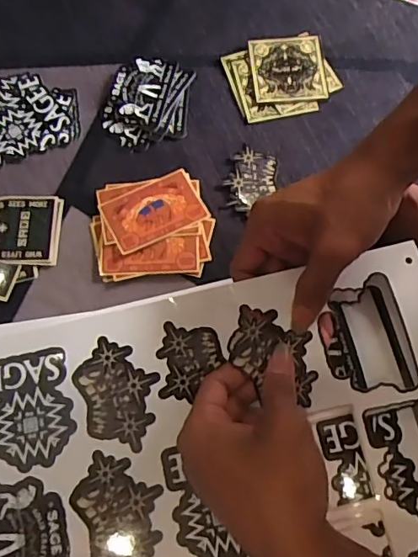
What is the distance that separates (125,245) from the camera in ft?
1.344

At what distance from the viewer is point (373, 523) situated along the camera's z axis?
1.057 ft

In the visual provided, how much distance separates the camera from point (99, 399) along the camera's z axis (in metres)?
0.344

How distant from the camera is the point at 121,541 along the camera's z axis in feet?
1.044

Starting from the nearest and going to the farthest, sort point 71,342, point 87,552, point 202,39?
point 87,552
point 71,342
point 202,39

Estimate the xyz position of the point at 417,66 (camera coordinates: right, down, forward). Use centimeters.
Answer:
(19.4, -19.7, 46.2)

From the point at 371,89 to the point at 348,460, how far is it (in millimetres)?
327

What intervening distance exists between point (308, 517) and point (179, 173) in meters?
0.290

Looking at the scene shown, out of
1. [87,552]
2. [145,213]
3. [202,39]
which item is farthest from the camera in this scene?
[202,39]

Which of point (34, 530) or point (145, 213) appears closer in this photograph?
point (34, 530)

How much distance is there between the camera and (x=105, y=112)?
0.453 meters

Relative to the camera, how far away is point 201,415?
29.3 centimetres

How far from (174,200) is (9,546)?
0.902ft

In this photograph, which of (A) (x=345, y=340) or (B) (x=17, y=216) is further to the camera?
(B) (x=17, y=216)

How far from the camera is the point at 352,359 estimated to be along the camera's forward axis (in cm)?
35.6

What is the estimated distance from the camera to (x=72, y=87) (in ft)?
1.519

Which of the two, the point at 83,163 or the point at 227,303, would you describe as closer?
the point at 227,303

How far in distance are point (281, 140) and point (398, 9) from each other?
0.192 m

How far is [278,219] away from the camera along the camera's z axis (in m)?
0.317

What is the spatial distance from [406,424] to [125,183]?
0.290 m

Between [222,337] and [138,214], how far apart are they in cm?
13.5

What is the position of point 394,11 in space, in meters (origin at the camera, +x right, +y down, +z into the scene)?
(0.181, -0.261, 0.486)

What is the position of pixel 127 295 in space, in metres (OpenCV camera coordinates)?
(-0.065, 0.014, 0.401)
